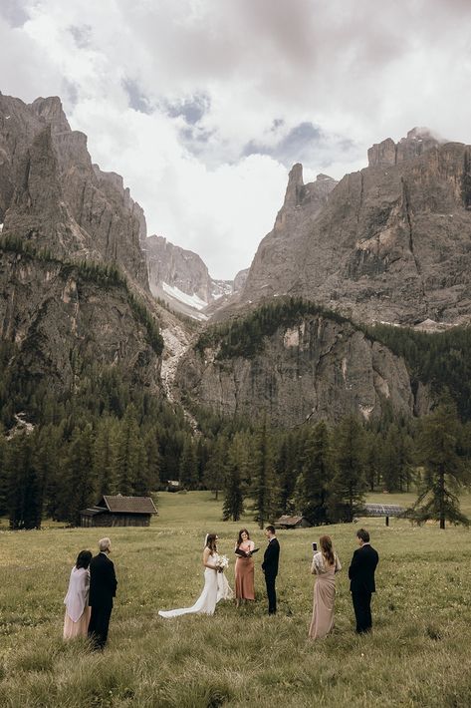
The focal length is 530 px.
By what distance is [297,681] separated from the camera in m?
8.73

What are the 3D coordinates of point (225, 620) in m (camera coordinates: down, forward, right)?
(7.14, 14.15, -0.27)

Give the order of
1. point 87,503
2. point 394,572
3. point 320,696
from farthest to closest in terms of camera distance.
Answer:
1. point 87,503
2. point 394,572
3. point 320,696

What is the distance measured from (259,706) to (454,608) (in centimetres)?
1021

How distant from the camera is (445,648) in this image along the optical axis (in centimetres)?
1022

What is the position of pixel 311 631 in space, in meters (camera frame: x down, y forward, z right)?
(6.45, 12.27, 1.76)

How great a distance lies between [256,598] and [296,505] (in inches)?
2243

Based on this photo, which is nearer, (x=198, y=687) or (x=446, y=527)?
(x=198, y=687)

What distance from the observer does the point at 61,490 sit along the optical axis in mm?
79812

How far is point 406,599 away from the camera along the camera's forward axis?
16812mm

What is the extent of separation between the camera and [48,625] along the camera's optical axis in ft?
48.0

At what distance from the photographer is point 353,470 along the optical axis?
62.9 meters

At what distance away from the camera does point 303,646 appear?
11.2m

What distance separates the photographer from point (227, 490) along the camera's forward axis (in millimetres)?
75062

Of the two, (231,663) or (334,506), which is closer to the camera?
(231,663)

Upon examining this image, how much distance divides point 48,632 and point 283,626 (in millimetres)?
6049

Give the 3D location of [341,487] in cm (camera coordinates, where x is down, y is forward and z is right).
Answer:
(1578, 6262, 1253)

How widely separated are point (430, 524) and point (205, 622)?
1957 inches

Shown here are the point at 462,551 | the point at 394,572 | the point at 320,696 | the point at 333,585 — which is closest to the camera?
the point at 320,696

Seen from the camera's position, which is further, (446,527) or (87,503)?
(87,503)

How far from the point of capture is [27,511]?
74.2 metres

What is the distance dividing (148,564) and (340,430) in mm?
48236

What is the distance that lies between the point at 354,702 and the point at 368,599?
542 cm
